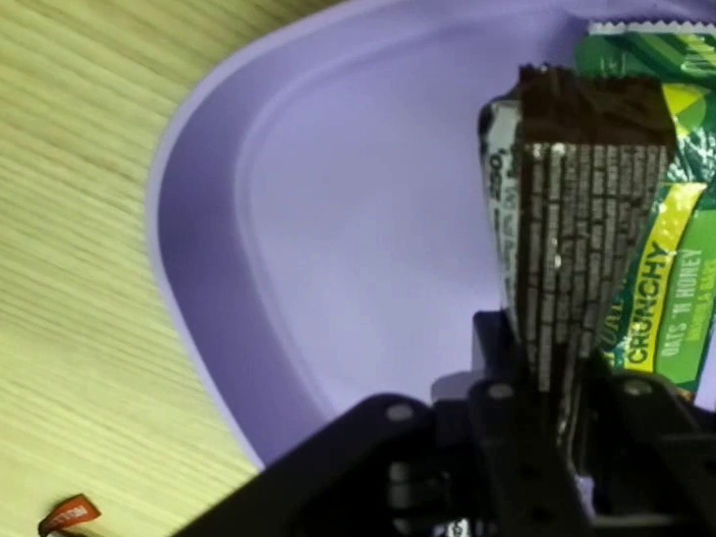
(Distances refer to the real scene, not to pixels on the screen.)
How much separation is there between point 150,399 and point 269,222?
0.09 metres

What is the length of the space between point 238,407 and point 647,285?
131 millimetres

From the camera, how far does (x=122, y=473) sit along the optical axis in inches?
11.27

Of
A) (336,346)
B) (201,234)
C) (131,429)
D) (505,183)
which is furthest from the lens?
(131,429)

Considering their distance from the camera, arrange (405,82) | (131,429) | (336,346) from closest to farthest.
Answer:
(405,82), (336,346), (131,429)

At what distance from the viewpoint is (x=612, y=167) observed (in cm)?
12.0

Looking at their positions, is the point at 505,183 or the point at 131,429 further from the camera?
the point at 131,429

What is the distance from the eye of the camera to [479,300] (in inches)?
8.86

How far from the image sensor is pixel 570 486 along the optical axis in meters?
0.09

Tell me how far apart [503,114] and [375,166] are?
0.09 metres

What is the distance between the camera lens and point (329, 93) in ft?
0.65

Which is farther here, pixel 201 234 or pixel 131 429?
pixel 131 429

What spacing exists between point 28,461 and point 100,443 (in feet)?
0.11

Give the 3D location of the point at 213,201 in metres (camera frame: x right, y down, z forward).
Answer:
(-0.042, -0.020, 0.215)

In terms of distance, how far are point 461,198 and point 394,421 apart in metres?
0.10

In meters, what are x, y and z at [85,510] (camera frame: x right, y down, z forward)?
(-0.111, 0.099, 0.298)

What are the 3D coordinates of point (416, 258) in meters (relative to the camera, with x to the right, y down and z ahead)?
(0.018, -0.003, 0.221)

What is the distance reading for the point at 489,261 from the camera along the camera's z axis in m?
0.22

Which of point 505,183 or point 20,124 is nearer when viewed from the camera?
point 505,183

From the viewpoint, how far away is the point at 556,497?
0.292 feet

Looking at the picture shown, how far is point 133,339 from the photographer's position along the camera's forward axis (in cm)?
25.2

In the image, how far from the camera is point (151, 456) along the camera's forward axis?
279 mm

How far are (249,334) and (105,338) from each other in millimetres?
54
